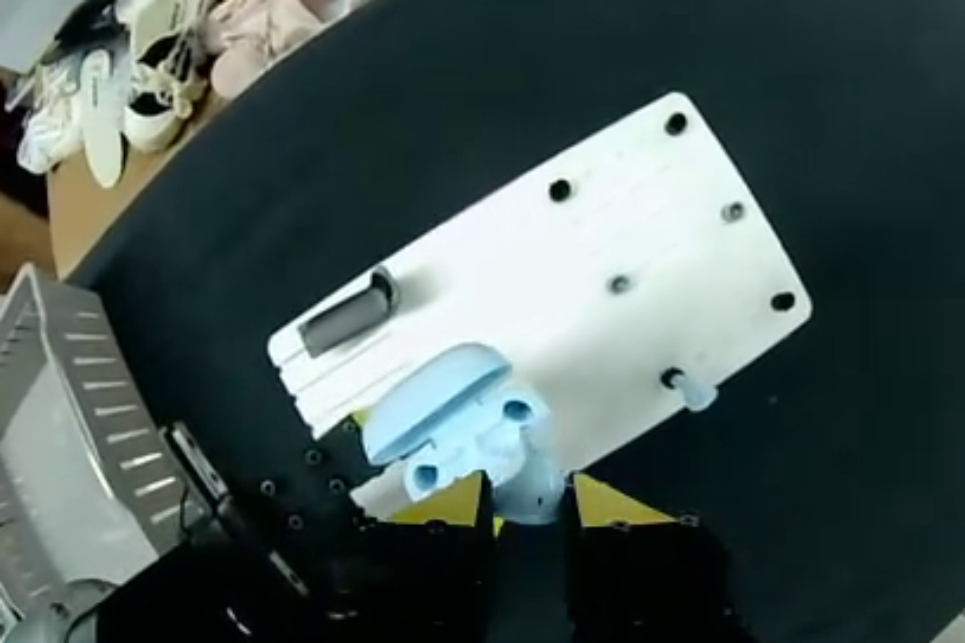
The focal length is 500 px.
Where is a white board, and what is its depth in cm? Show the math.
Pixel: (522, 271)
Opposite edges: (470, 209), (614, 450)
Apparent size = √((614 − 470)² + (450 − 209)²) = 281 px
Physical size ≈ 15.8 cm
Depth = focal length × physical size / apparent size = 500 × 15.8 / 281 = 28.1 cm
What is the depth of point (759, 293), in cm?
27.0
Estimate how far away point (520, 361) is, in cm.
27.3
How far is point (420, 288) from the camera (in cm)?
27.7
